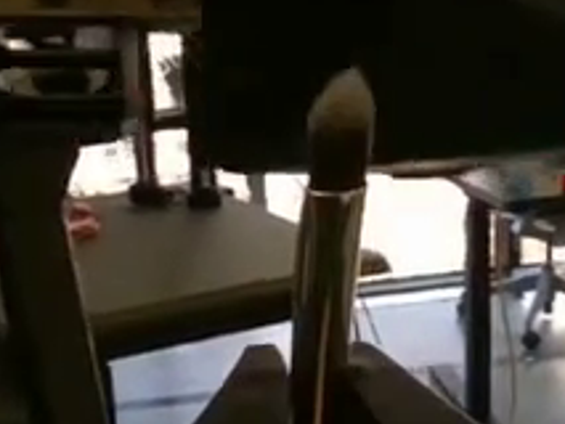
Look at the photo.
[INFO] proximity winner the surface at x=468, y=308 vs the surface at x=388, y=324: The surface at x=468, y=308
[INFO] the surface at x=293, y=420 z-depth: 0.3 feet
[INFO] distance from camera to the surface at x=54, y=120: 0.6 feet
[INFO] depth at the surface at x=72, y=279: 1.7 feet
